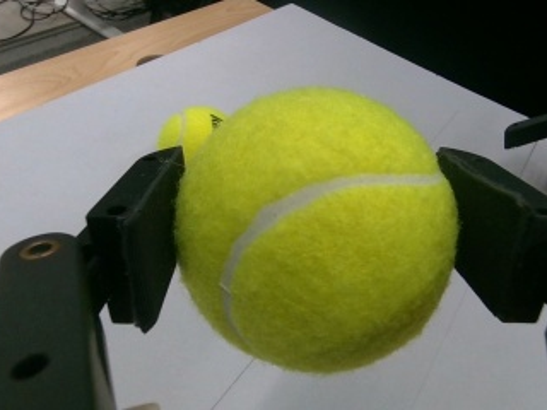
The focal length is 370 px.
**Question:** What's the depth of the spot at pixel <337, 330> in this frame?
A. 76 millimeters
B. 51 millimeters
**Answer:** A

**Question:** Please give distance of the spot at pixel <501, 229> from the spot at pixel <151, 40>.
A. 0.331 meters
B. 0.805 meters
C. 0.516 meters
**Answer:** C

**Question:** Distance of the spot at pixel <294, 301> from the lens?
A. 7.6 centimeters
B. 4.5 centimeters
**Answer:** A

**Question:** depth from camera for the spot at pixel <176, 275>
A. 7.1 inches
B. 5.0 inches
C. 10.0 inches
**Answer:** C

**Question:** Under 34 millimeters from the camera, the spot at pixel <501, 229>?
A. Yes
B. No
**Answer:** B

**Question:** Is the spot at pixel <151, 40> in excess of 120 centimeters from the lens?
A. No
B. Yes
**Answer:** A

